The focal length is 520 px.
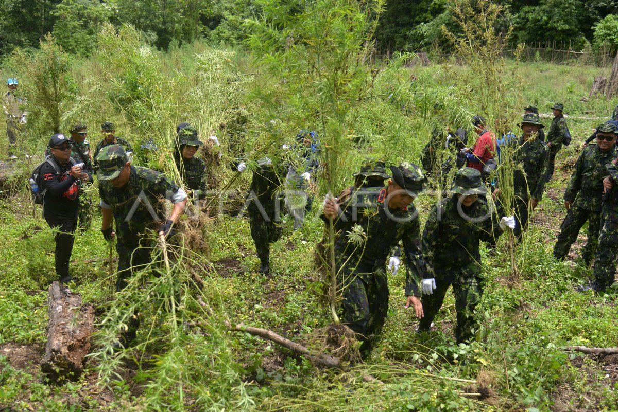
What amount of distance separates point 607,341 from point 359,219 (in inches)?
113

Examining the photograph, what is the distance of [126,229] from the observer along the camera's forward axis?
4883 mm

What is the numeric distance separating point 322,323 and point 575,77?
20154mm

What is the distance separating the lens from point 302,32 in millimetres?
3986

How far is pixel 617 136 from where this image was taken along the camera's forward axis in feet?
21.9

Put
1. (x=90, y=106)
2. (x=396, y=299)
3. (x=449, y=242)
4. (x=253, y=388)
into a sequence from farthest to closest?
1. (x=90, y=106)
2. (x=396, y=299)
3. (x=449, y=242)
4. (x=253, y=388)

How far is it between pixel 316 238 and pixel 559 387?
4.40 m

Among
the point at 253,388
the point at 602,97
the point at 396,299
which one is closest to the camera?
the point at 253,388

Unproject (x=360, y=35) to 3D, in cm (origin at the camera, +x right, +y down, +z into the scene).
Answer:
(41, -134, 404)

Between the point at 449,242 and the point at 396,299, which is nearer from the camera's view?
the point at 449,242

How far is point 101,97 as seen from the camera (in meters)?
9.12

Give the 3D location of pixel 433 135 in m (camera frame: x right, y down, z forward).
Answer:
(2.18, -1.25, 9.05)

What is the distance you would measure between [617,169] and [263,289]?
4605mm

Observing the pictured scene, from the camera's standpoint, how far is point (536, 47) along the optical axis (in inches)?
1059

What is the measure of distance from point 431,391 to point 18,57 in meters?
8.19

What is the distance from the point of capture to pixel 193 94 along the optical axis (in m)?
7.72

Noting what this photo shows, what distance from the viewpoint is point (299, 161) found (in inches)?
281

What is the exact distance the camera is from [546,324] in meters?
5.30

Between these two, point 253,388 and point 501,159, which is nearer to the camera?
point 253,388

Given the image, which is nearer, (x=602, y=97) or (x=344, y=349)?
(x=344, y=349)

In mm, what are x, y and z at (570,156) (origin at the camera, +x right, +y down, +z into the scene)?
(6450, -1218, 12703)

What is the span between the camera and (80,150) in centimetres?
789

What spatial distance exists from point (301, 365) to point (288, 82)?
2.49 metres
